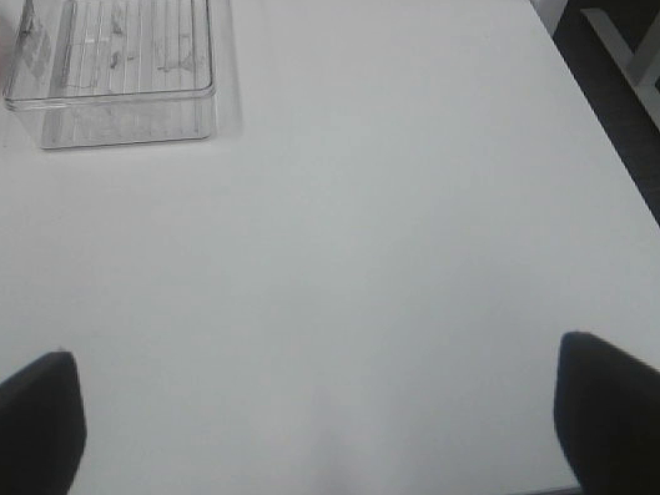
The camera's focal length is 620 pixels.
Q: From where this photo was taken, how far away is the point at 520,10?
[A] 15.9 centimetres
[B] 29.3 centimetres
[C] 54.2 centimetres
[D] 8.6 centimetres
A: C
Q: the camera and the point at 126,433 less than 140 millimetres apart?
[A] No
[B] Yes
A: A
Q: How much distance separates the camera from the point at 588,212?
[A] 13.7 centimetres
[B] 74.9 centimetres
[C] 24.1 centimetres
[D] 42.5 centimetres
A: D
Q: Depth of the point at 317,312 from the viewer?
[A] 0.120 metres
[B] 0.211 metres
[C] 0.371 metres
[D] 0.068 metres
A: C
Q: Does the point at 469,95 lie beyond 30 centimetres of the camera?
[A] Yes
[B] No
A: A
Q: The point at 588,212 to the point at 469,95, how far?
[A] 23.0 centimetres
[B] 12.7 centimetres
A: B
